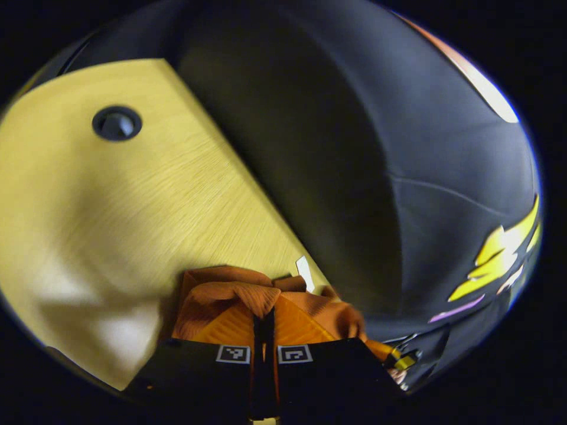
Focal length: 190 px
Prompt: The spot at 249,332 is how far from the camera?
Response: approx. 8.1 cm

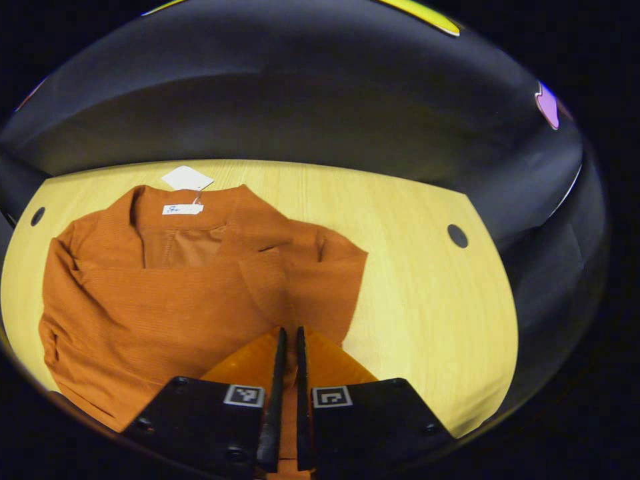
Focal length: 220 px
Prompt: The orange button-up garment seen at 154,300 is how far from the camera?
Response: approx. 15.5 cm

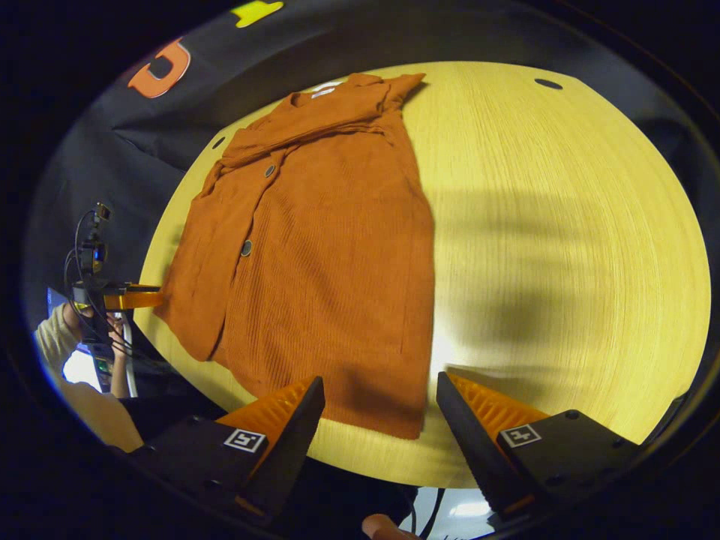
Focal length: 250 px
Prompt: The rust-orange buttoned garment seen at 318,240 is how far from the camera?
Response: approx. 22.4 cm

